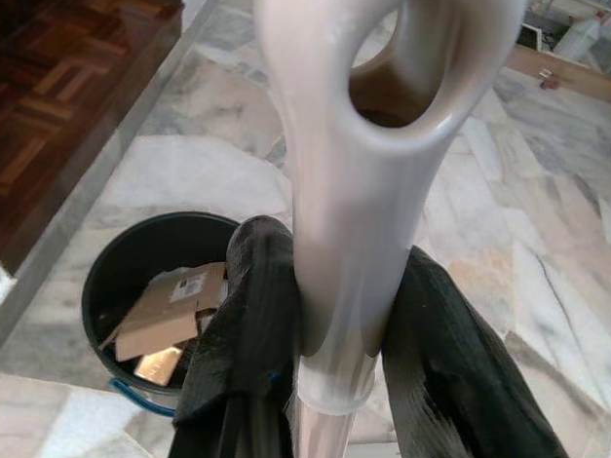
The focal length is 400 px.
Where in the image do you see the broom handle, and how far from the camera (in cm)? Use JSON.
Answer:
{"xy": [358, 190], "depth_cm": 5.6}

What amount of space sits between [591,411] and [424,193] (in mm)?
1211

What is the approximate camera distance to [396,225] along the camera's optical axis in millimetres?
62

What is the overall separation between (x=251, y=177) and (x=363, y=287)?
103.6 cm

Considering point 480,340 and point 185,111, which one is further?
point 185,111

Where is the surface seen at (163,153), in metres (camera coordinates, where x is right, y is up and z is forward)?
(-0.377, 0.200, 1.047)

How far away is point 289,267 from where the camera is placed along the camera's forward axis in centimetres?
7.6

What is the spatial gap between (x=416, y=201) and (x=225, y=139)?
3.724ft

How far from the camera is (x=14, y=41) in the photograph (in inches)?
34.71

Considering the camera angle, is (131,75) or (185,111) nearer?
(131,75)

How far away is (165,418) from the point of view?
0.716 meters

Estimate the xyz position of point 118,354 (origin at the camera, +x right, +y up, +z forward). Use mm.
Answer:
(-235, -158, 496)

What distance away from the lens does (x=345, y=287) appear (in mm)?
69

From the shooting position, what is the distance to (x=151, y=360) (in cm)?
50.1

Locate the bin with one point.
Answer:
[139,258]

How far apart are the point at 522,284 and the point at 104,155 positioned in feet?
3.826

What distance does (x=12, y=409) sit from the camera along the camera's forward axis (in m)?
0.669

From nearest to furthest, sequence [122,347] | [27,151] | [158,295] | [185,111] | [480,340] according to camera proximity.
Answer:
[480,340] < [122,347] < [158,295] < [27,151] < [185,111]

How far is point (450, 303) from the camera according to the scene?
0.069 m
